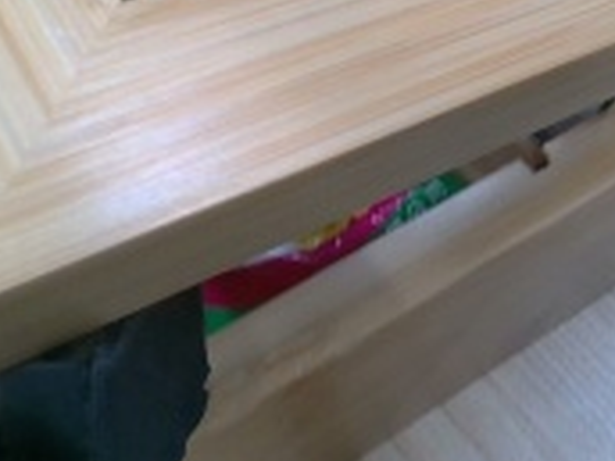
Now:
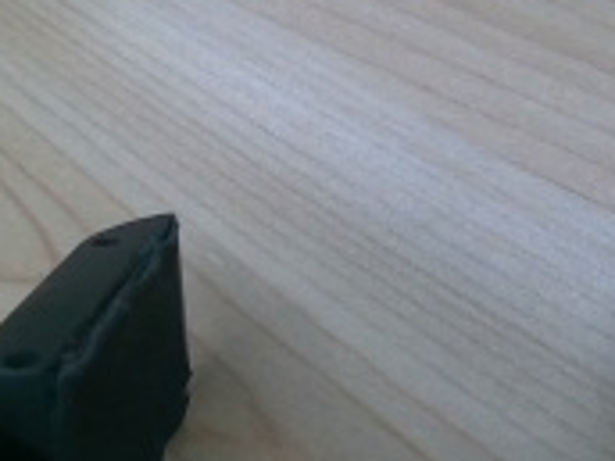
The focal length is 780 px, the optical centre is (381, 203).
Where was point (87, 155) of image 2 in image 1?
out of view
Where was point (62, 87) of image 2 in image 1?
out of view
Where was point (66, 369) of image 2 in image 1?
on the gripper
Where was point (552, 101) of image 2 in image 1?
out of view
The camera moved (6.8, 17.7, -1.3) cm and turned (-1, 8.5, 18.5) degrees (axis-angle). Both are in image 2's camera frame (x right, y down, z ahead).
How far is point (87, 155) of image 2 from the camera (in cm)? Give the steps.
Same point in image 1: out of view, so can't triangulate
Depth by eye ≈ 12.2 cm
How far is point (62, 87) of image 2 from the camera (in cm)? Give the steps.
Same point in image 1: out of view, so can't triangulate
Depth by eye ≈ 12.8 cm
